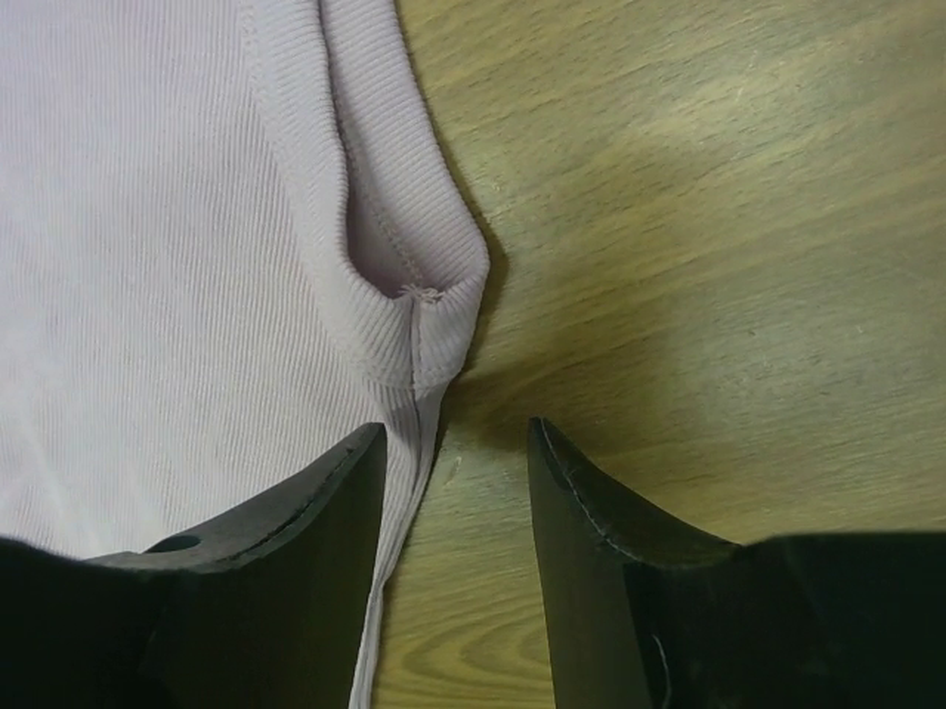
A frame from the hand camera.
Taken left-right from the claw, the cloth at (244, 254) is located 6 cm left.
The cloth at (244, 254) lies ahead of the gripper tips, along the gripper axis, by 5 cm.
